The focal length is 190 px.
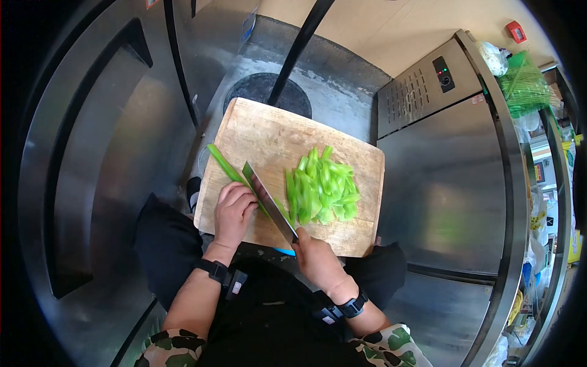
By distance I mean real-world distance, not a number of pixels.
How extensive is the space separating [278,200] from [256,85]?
637 mm

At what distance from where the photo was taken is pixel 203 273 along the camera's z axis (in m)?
0.278

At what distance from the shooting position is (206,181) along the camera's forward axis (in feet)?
1.239

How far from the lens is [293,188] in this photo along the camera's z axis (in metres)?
0.431

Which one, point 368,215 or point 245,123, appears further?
point 368,215

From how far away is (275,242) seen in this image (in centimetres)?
42.1

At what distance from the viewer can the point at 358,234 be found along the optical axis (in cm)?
50.7

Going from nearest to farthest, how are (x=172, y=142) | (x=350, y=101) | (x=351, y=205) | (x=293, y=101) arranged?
(x=172, y=142) < (x=351, y=205) < (x=293, y=101) < (x=350, y=101)

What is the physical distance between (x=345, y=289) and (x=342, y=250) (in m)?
0.214

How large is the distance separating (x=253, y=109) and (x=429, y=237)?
655 millimetres

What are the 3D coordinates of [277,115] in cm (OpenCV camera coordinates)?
(-6.1, -18.5, 45.3)

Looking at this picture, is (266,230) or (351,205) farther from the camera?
(351,205)

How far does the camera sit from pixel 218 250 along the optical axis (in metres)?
0.315

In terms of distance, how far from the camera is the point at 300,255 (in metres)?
0.320

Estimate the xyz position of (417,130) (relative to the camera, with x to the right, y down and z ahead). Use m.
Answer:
(0.483, -0.240, 0.649)

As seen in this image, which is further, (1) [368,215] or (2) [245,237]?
(1) [368,215]

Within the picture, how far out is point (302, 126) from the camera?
0.474 m

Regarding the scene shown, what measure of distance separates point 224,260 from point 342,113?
99.1 centimetres

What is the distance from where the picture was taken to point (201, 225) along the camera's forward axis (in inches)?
14.41

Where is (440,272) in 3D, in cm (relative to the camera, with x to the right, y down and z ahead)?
(42.4, 25.8, 41.1)

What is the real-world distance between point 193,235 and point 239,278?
0.133 metres

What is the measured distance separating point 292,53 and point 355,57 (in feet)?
1.727

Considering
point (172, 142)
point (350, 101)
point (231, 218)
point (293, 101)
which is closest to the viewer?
point (231, 218)
